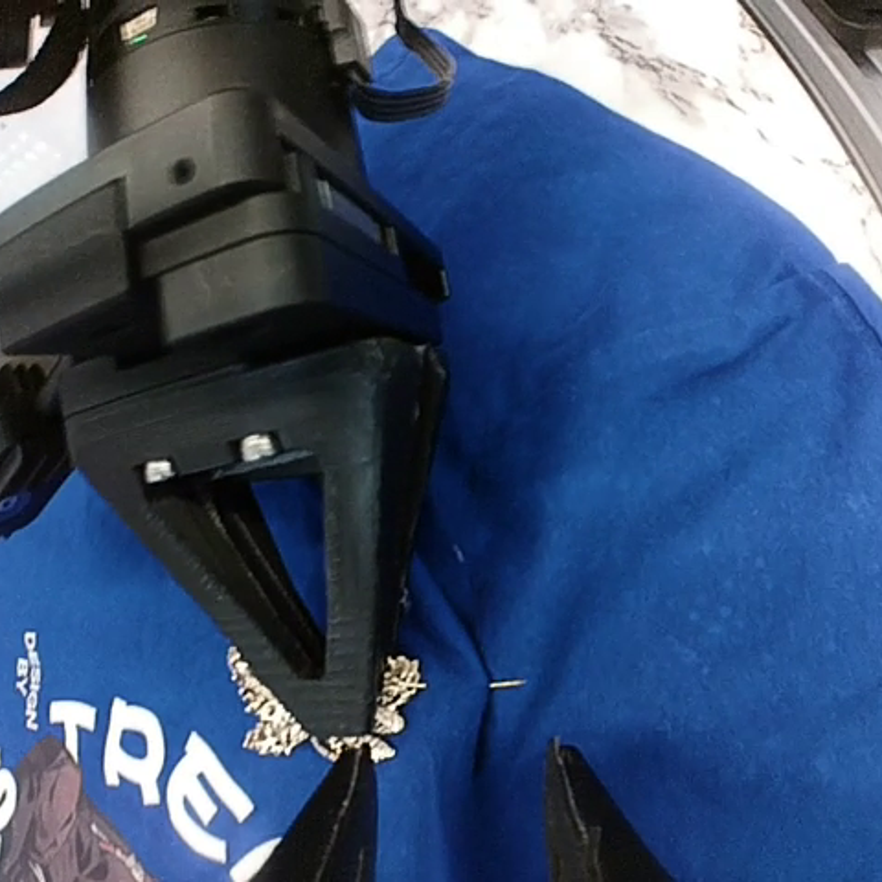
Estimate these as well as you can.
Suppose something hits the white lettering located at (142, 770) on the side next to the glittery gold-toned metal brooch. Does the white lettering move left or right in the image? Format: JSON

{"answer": "left"}

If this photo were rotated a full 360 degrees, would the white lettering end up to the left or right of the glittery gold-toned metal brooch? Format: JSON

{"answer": "left"}

